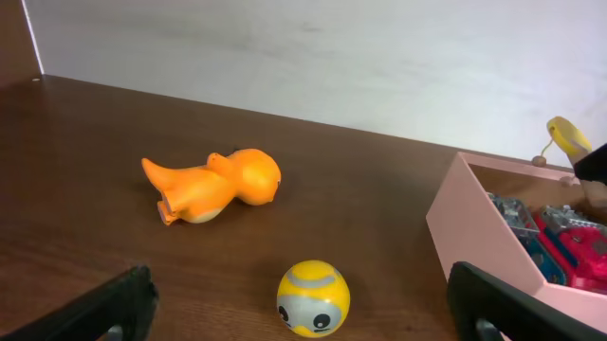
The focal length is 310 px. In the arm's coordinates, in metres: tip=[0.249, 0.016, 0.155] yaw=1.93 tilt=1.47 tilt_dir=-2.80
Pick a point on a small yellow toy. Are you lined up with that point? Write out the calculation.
Small yellow toy: at (313, 297)
Where the gripper would land if lowered vertically: below the picture
Gap right in the picture ≈ 0.026 m
Gap up in the picture ≈ 0.076 m
Picture right, in the arm's axes = (cos(yaw), sin(yaw)) = (cos(1.93), sin(1.93)) = (-0.352, 0.936)
Picture up, in the arm's axes = (-sin(yaw), cos(yaw)) = (-0.936, -0.352)
Move = gap right · picture right + gap up · picture up = 0.026 · (-0.352, 0.936) + 0.076 · (-0.936, -0.352) = (-0.080, -0.002) m
New position = tip + move = (0.249, 0.016) + (-0.080, -0.002) = (0.169, 0.014) m
Length of the move = √((-0.080)² + (-0.002)²) = 0.080 m
Lined up (within 0.02 m)? 0.080 ≥ 0.02, so no
